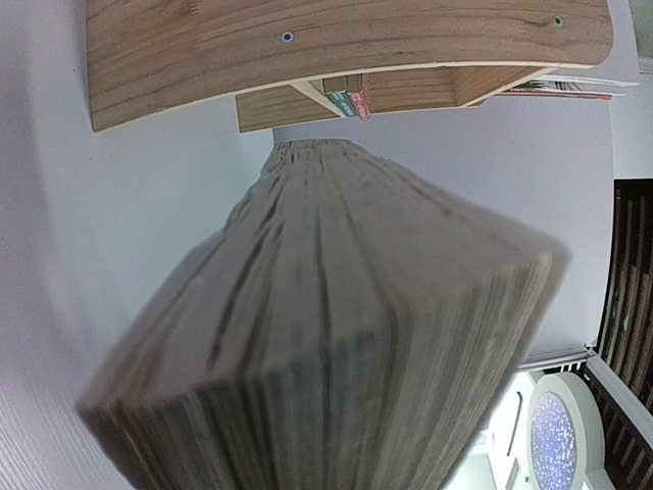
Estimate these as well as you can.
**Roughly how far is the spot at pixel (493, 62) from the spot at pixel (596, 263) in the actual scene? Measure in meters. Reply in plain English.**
I'd say 0.911 meters.

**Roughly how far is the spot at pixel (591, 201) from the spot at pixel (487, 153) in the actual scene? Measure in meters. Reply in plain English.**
I'd say 0.346 meters.

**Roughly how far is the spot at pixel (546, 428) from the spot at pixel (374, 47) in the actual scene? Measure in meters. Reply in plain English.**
I'd say 4.044 meters.

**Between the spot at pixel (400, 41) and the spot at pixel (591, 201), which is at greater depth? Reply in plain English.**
Farther: the spot at pixel (591, 201)

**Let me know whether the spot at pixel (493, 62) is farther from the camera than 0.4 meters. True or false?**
false

